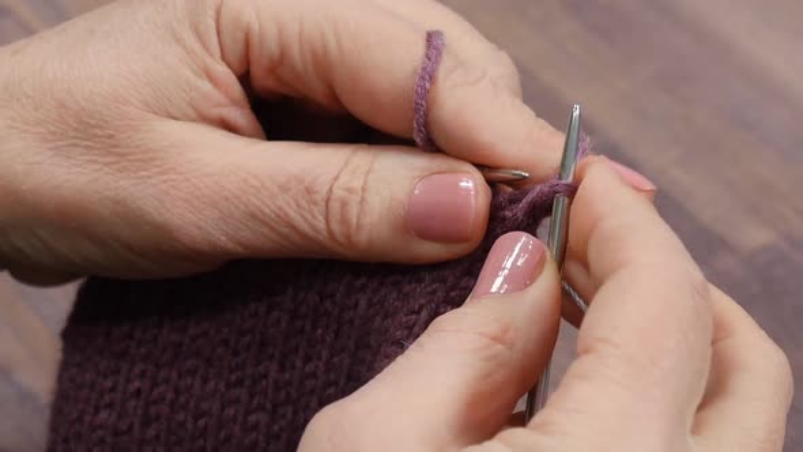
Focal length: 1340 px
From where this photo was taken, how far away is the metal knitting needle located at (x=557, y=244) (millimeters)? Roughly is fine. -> 264 millimetres
